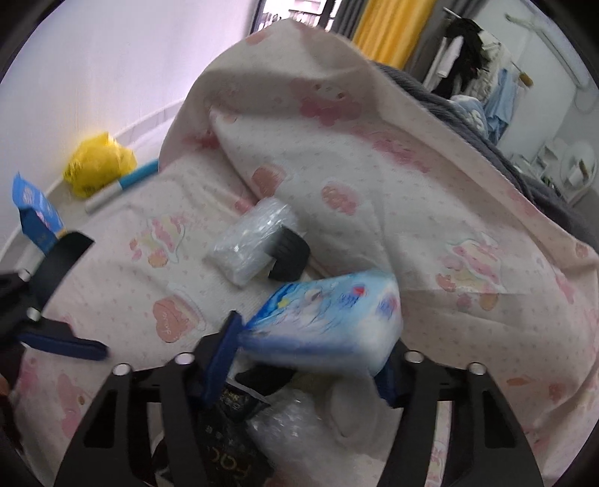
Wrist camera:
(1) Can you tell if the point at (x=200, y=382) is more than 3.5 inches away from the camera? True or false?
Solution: false
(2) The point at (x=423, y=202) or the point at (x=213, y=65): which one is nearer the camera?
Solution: the point at (x=423, y=202)
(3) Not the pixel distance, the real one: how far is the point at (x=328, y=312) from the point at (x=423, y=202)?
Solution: 4.1 inches
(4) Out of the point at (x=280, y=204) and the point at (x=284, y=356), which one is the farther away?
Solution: the point at (x=280, y=204)
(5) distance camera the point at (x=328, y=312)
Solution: 3.7 inches
